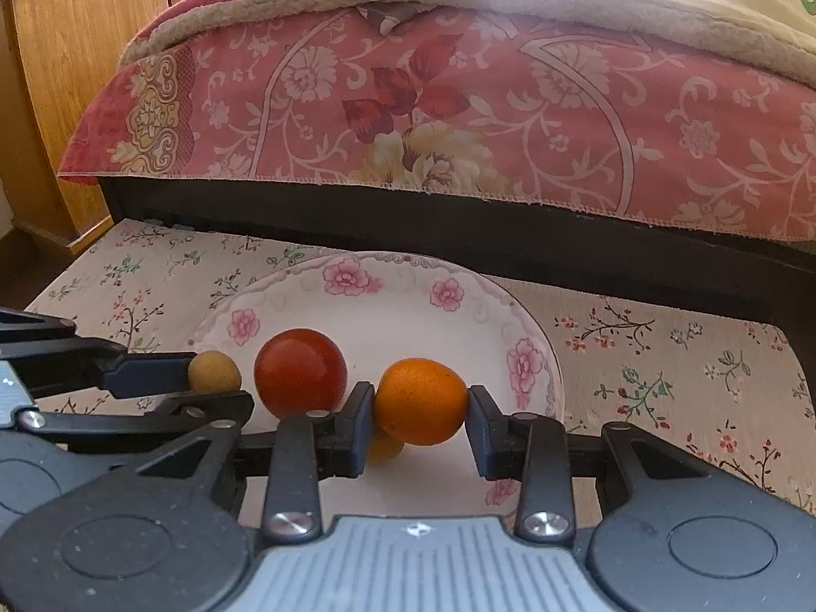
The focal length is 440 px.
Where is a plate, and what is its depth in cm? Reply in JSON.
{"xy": [391, 309], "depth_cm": 23.7}
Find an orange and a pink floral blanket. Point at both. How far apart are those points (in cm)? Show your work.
Orange: at (421, 401), depth ≈ 12.9 cm
Pink floral blanket: at (472, 93), depth ≈ 22.4 cm
Offset in the image plane ≈ 14.8 cm
Depth offset = 22.4 − 12.9 = 9.5 cm
Distance = √(offset in the image plane² + depth offset²) = √(14.8² + 9.5²) = 17.6 cm
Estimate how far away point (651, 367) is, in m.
0.204
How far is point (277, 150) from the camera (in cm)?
28.0
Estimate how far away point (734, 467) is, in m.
0.154
